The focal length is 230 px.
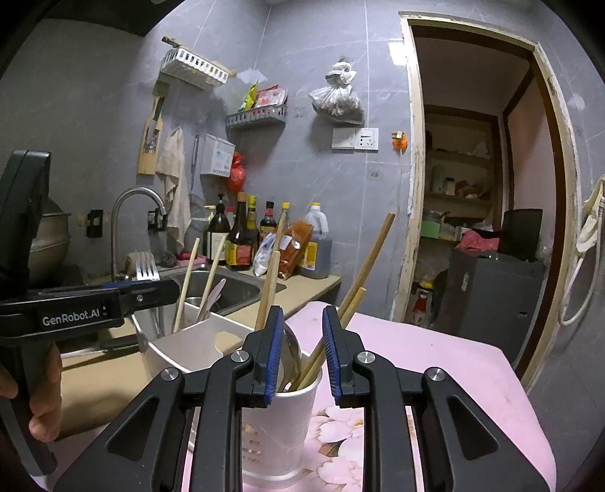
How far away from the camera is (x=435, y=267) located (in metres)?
1.75

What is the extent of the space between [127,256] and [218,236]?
334mm

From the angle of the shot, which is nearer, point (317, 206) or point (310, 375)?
point (310, 375)

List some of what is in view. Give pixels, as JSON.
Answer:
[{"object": "pink-covered counter", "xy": [435, 363]}]

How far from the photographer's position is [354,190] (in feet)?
2.53

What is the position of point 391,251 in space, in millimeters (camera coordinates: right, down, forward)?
(308, -6, 744)

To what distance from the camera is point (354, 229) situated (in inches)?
31.01

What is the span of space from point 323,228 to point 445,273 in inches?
46.94

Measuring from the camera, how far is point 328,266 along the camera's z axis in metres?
0.79

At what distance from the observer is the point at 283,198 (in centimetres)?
89.9

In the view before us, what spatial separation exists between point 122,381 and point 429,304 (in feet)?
5.93

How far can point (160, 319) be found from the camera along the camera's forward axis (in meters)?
0.20

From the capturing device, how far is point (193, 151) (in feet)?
2.49

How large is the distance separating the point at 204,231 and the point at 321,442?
2.732 feet

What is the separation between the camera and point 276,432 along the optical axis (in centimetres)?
10.9

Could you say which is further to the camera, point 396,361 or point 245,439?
point 396,361

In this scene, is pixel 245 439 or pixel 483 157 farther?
pixel 483 157

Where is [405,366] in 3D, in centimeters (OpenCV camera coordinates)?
(16.3, 17.7, 30.5)
